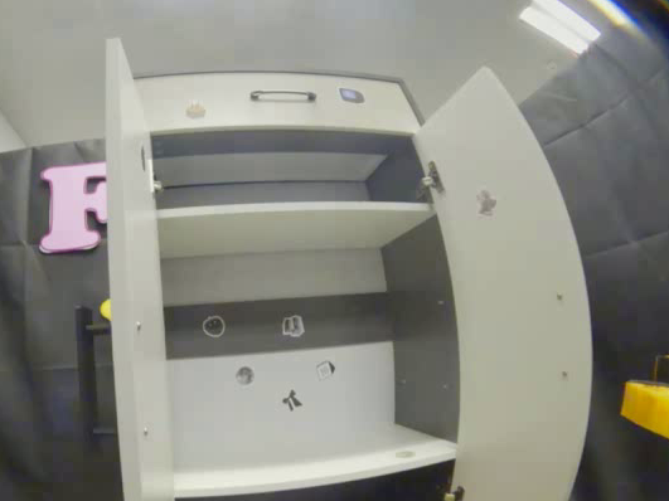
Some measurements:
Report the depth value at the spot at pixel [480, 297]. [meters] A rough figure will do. 0.20 meters
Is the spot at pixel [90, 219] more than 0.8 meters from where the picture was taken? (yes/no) no
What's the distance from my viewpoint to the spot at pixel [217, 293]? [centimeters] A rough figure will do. 26 centimeters
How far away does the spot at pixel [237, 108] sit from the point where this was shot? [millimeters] 211 millimeters
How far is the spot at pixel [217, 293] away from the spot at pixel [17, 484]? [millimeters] 258 millimeters
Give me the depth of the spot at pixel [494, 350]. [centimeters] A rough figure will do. 19 centimeters
